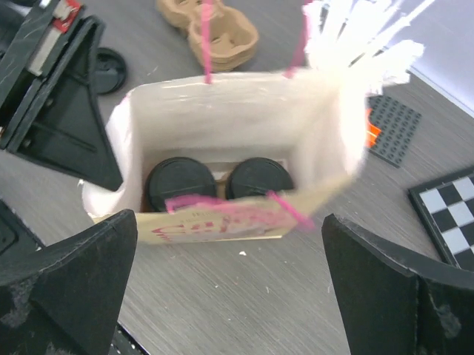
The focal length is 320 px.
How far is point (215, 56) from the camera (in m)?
0.524
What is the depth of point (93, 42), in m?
0.197
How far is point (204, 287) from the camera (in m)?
0.476
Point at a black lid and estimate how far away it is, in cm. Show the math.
Position in the image: (259, 175)
Opposite edges: (227, 180), (288, 173)
Apparent span = sqrt((288 - 227)^2 + (180 - 173)^2) = 61 px
Actual span ≈ 8.2 cm
Depth = focal length * actual span / apparent span = 320 * 8.2 / 61 = 43.0 cm
